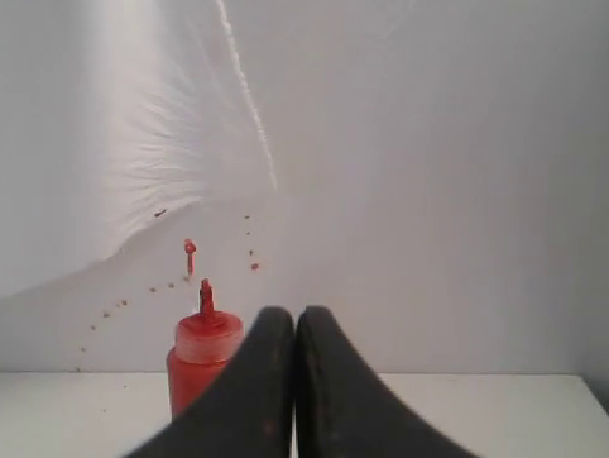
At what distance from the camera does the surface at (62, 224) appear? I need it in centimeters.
That's 66.3 cm.
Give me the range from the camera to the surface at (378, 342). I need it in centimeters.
About 76.7 cm.
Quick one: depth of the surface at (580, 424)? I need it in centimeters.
It's 66.5 cm away.
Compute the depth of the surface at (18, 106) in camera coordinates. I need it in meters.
About 0.651 m from the camera.
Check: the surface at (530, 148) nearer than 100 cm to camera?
Yes
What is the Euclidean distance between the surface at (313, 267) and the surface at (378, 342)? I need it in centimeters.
That's roughly 12.3 cm.
